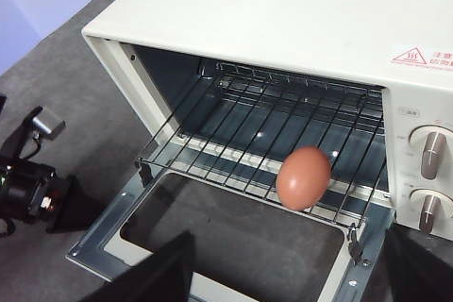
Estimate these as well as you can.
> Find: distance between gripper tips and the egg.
It's 0.244 m.
